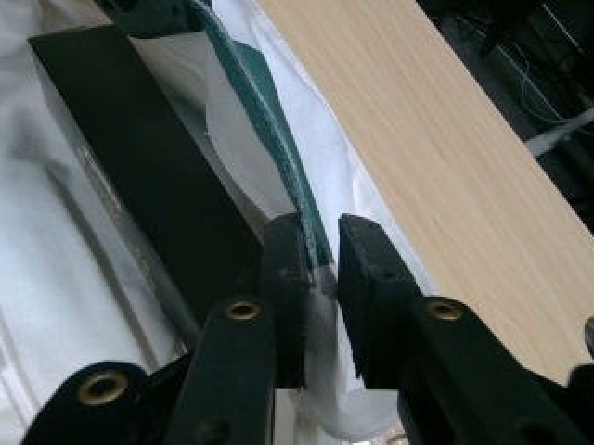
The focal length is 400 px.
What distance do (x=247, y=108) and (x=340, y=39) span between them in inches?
12.42

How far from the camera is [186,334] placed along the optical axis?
19.8 centimetres

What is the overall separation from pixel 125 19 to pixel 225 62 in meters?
0.044

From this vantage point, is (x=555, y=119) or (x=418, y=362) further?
(x=555, y=119)

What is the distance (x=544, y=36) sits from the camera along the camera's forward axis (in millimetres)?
1935

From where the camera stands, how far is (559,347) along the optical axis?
1.086 ft

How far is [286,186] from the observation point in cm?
10.2

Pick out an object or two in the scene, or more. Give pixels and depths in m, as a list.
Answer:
- box (138, 167): 0.193 m

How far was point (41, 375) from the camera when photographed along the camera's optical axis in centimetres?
16.8

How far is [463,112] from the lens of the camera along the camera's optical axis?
1.327 feet

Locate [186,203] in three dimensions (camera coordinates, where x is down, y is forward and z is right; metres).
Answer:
(-0.009, 0.195, -0.054)

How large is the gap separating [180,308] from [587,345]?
347 millimetres

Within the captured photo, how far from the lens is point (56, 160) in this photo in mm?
230

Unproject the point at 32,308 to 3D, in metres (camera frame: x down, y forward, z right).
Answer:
(0.040, 0.180, -0.121)

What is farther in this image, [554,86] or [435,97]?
[554,86]

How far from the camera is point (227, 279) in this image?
18.8 cm

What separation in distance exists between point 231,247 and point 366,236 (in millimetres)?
113

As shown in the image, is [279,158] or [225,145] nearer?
[279,158]
